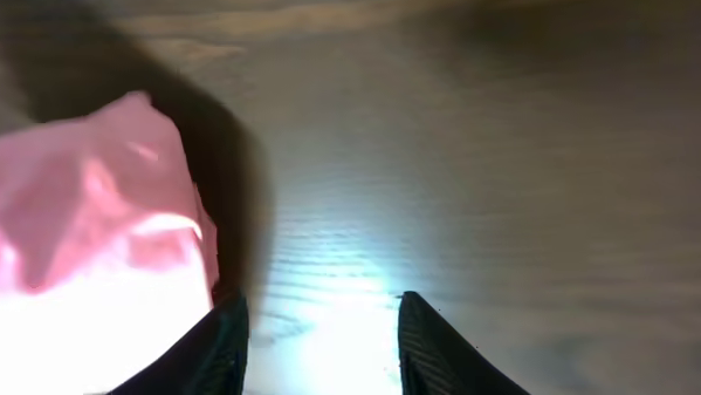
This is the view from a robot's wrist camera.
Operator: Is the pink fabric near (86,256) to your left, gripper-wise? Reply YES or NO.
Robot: YES
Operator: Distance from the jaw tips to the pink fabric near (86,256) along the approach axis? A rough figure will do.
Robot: 3 in
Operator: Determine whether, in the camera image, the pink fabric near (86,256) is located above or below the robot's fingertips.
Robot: above
